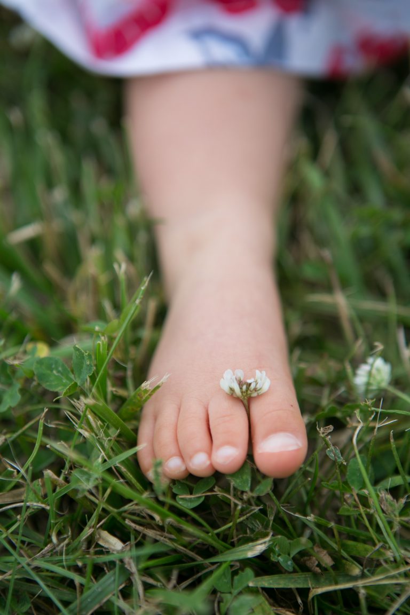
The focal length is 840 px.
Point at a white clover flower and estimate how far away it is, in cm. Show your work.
Location: (243, 385)
Edges: (219, 383), (269, 385)
Apparent size = √((269 − 219)² + (385 − 383)²) = 50 px
Actual size ≈ 1.6 cm
Depth = focal length × actual size / apparent size = 840 × 1.6 / 50 = 26.9 cm
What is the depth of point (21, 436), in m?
0.285
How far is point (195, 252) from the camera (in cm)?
33.9
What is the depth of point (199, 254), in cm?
33.6
